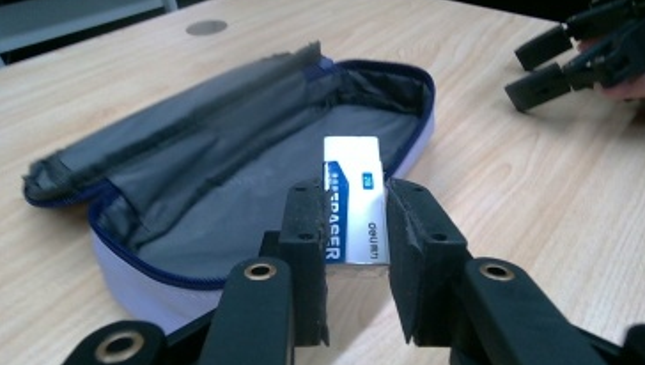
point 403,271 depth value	8.7 cm
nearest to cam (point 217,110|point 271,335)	Point 271,335
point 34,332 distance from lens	18.2 cm
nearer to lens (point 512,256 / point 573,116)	Point 512,256
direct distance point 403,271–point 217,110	19.0 cm
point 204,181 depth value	24.0 cm
